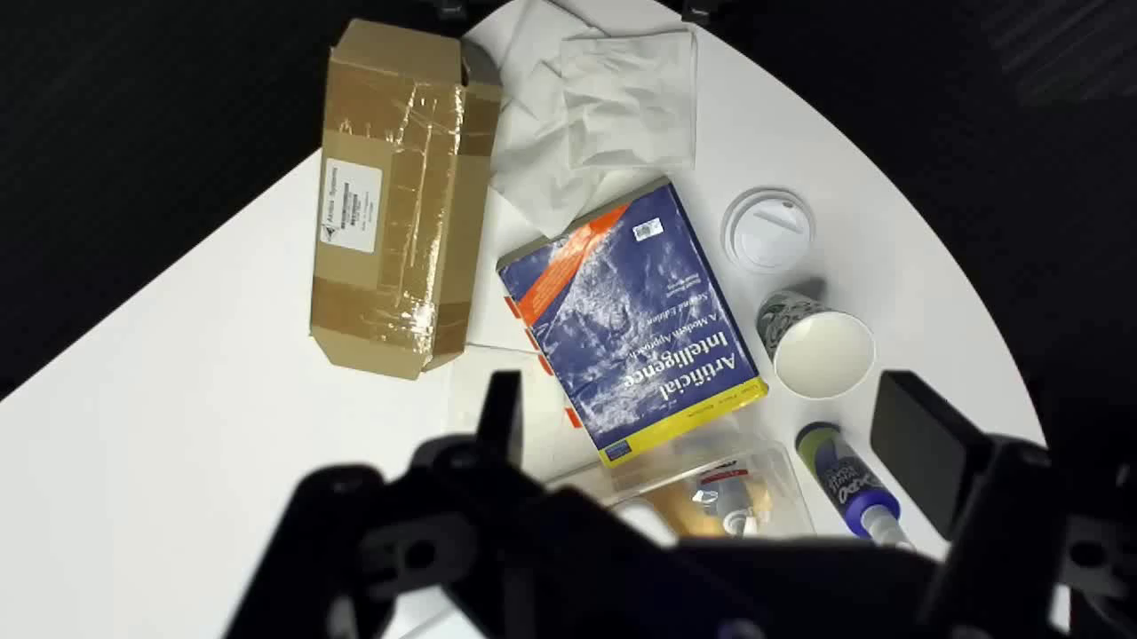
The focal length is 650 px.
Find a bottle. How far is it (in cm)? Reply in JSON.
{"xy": [866, 504], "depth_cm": 58.1}
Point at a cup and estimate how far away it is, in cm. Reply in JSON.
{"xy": [819, 343], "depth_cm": 61.0}
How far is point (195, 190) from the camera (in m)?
1.388
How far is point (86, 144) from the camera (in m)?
1.355
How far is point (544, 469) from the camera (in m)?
0.735
